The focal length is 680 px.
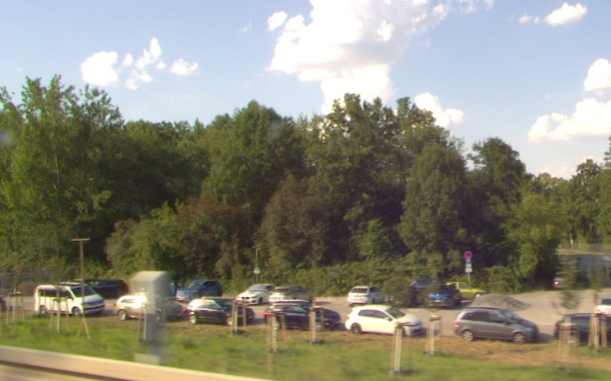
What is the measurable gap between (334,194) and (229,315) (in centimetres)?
2470

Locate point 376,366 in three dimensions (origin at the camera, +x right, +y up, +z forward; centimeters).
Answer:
(257, -614, 2442)

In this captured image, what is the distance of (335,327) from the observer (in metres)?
39.6

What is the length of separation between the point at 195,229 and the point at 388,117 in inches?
956

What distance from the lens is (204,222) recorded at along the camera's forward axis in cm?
6402

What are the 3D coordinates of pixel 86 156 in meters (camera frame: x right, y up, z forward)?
(-21.98, 3.19, 75.86)

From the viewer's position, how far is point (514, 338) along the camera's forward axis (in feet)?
110

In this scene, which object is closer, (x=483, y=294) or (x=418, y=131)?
(x=483, y=294)

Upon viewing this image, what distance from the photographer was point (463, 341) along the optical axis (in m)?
34.4

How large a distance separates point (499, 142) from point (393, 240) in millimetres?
14725

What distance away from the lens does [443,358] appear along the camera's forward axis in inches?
1062

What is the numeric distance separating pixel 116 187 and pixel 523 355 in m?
57.3

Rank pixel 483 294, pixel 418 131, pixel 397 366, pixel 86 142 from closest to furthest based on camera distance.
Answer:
pixel 397 366 < pixel 483 294 < pixel 418 131 < pixel 86 142

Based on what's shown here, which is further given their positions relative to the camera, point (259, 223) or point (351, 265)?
point (259, 223)

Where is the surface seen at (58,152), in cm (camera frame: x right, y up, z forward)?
(-2387, 343, 7375)

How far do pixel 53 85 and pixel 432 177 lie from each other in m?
38.8

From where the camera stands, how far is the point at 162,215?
6712 centimetres

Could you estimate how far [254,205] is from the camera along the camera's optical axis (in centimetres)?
6762

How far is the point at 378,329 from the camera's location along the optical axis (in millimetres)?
36868

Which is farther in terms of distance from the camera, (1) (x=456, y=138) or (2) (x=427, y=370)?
(1) (x=456, y=138)

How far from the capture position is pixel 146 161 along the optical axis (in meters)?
84.1

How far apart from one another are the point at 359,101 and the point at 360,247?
17685 millimetres

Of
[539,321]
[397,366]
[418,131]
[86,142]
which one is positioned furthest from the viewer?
[86,142]
